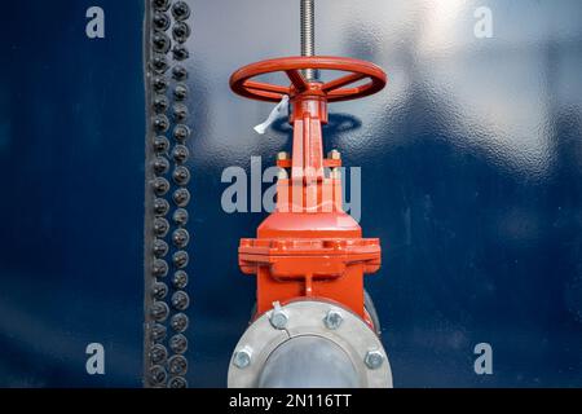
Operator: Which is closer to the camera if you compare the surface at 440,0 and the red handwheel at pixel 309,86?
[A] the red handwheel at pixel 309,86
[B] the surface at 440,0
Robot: A
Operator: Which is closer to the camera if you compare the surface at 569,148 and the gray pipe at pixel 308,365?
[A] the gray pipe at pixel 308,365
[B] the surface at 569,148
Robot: A
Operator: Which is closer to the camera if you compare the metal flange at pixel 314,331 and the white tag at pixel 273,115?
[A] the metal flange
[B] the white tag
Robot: A
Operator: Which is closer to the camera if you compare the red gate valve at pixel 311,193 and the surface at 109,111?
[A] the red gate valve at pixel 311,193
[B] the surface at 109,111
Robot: A
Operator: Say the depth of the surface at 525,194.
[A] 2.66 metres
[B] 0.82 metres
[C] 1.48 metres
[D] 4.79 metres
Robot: C
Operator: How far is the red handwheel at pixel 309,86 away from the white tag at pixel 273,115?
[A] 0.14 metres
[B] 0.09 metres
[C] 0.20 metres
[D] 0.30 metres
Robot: B
